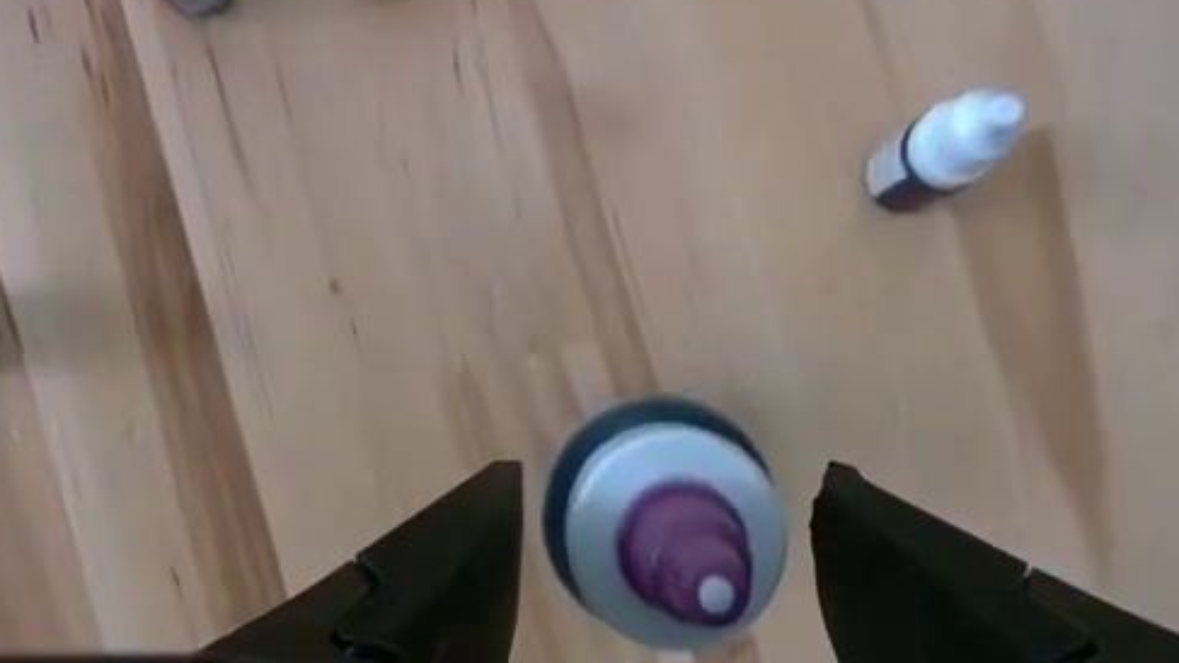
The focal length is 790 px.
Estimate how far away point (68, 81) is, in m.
0.191
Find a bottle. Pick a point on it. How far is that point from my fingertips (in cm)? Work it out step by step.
Where the fingertips would meet: pixel (684, 507), depth: about 11.0 cm
Bottle: pixel (957, 141), depth: about 16.5 cm
Forward = object depth - fingertip depth = 16.5 - 11.0 = 5.5 cm
Right of the fingertips: about 6.3 cm
Down from the fingertips: about -6.7 cm
Straight-line distance = sqrt(forward^2 + right^2 + down^2) = sqrt(5.5^2 + 6.3^2 + (-6.7)^2) = 10.7 cm
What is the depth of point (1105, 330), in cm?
20.4
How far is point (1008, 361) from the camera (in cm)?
20.2
